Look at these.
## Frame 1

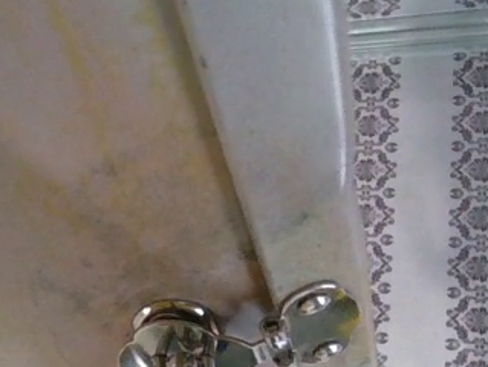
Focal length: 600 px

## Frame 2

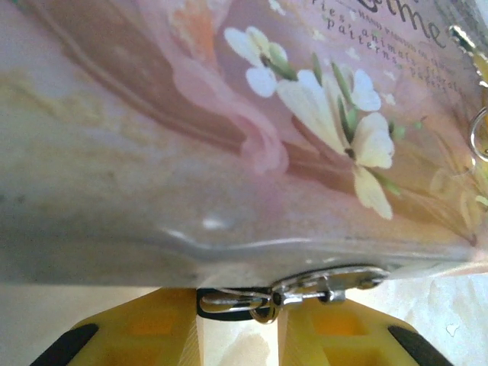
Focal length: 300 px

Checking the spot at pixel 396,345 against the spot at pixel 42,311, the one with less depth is the spot at pixel 396,345.
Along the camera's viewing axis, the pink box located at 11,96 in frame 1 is 6.0 cm out.
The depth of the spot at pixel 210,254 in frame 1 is 7.7 cm.
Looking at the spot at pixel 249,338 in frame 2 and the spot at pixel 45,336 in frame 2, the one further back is the spot at pixel 249,338 in frame 2.
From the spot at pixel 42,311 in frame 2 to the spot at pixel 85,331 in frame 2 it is 3.9 cm.
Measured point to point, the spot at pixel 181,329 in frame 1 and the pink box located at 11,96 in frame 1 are 3.9 cm apart.
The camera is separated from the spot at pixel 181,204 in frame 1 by 7.1 cm.
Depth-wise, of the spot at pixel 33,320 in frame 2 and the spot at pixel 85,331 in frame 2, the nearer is the spot at pixel 85,331 in frame 2.
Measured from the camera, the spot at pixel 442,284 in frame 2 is 20.4 cm away.
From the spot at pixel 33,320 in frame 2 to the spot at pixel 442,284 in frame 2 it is 23.4 cm.
